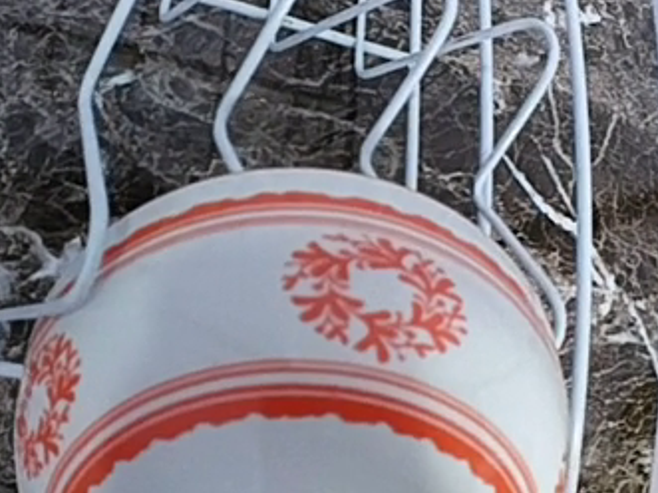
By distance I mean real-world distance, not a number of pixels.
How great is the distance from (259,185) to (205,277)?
0.019 metres

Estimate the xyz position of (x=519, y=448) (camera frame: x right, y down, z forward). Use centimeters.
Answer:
(2.9, 3.0, 9.7)

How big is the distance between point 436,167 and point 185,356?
0.538 feet

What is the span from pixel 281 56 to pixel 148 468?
16.0cm

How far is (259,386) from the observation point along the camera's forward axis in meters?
0.086

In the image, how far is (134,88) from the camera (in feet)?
0.634

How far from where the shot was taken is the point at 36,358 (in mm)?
104

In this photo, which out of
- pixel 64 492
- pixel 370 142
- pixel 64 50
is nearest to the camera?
pixel 64 492

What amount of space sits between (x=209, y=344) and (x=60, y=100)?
12.4 centimetres

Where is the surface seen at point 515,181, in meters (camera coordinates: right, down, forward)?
(0.071, -0.024, 0.253)

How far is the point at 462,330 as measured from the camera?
0.097 meters

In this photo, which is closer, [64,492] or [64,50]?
[64,492]

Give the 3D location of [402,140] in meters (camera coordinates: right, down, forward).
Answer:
(0.025, -0.036, 0.232)

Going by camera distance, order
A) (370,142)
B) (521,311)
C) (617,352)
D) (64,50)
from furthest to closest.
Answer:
(617,352)
(370,142)
(64,50)
(521,311)

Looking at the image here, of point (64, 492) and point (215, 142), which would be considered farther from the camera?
point (215, 142)

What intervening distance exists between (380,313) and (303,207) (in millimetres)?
21

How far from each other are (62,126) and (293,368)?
0.129m

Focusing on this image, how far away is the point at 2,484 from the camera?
0.161 meters

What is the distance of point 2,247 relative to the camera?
6.70 inches

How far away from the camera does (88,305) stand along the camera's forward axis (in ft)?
0.328

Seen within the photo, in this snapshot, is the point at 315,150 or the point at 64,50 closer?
the point at 64,50

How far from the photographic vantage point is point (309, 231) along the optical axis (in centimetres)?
10.0

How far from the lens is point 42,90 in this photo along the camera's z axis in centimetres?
18.1
